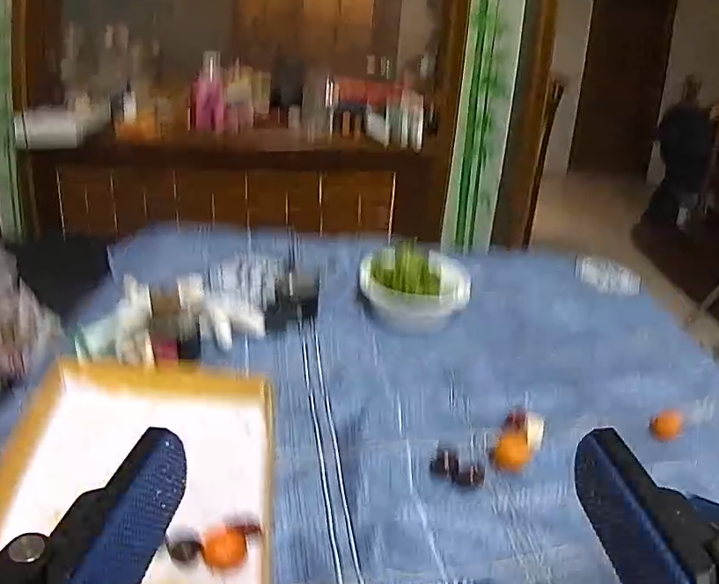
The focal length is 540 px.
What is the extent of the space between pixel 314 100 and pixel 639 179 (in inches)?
177.99

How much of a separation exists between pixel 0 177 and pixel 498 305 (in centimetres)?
160.8

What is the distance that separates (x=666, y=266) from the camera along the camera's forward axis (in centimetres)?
292.7

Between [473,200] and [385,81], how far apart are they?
0.462 m

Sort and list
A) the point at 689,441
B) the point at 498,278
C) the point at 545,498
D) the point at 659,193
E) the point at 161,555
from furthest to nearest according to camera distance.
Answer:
the point at 659,193, the point at 498,278, the point at 689,441, the point at 545,498, the point at 161,555

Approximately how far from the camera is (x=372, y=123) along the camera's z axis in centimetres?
141.0

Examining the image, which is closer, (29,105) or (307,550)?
(307,550)

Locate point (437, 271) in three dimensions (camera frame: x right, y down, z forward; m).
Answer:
(0.111, -0.029, 0.766)

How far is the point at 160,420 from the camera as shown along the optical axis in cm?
50.0

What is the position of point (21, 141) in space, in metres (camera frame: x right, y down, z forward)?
(-0.950, -0.415, 1.260)

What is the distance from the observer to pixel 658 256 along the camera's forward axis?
3031 millimetres

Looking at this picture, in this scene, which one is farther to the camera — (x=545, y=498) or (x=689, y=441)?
(x=689, y=441)

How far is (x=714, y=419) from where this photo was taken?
0.546 metres

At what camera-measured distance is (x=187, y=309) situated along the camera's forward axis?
596 mm

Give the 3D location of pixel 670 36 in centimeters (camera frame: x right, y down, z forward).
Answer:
(296.6, -246.1, 416.0)

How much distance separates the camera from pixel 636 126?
458.0 centimetres

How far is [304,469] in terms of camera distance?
471 millimetres

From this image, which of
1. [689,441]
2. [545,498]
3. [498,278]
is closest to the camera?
[545,498]

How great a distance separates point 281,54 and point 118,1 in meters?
0.539

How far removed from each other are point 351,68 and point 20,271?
104.4 cm

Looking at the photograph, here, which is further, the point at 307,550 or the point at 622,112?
the point at 622,112

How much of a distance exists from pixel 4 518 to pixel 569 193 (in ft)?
14.370

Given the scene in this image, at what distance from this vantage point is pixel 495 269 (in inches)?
34.51
